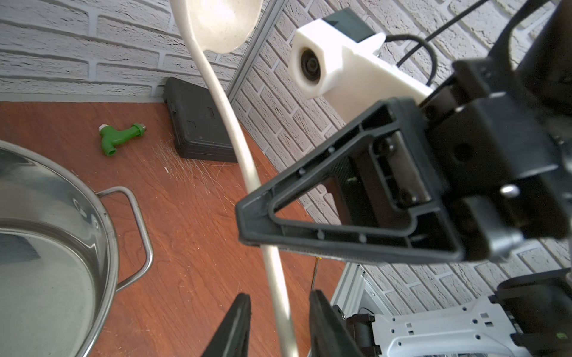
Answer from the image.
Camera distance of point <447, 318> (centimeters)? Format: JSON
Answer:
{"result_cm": 33.6}
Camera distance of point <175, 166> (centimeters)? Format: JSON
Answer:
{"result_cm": 47.6}
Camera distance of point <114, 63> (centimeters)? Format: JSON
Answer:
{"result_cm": 44.7}
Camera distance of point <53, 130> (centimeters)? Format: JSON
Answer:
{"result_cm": 36.1}
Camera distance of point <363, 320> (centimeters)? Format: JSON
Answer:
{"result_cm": 41.3}
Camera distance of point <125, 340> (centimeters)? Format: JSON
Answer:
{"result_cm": 28.3}
